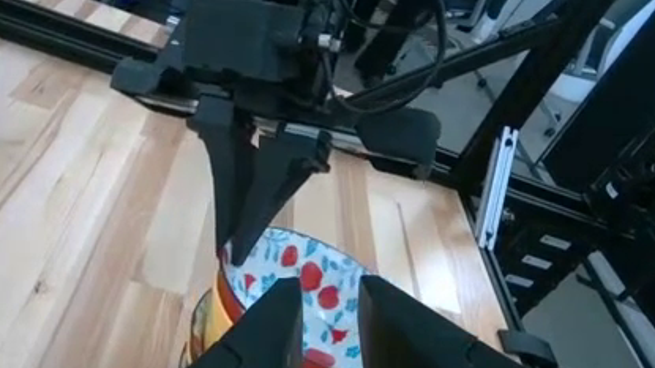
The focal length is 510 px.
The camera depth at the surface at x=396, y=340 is 81 millimetres.
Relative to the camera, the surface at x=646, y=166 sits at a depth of 709 millimetres.
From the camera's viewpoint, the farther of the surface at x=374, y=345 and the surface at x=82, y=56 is the surface at x=82, y=56.
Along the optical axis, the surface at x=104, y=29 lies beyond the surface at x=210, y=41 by 397 millimetres.
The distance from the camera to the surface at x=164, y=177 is 489 millimetres.
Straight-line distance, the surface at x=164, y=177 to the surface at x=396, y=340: 443 millimetres.
